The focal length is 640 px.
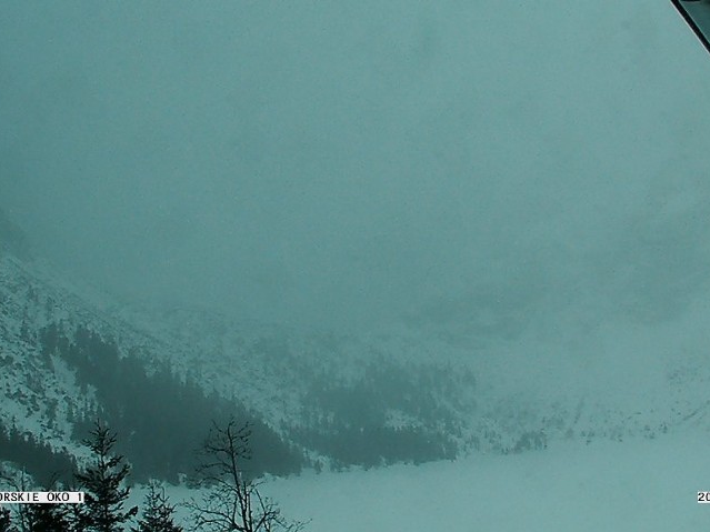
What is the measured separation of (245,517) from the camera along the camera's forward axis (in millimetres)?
16770

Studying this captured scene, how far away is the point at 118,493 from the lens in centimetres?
1721

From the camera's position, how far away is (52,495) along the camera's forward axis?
1851 centimetres

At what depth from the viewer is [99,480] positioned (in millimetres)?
17134

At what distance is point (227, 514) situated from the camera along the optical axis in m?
16.8

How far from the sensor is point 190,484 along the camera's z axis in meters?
18.9

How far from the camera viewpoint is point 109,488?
1701cm

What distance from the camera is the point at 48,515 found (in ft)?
52.0

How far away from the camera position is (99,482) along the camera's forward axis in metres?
17.0

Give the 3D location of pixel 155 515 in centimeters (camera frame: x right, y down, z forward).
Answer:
(-565, 710, 1859)

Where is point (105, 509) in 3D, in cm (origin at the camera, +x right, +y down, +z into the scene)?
(-635, 621, 1679)
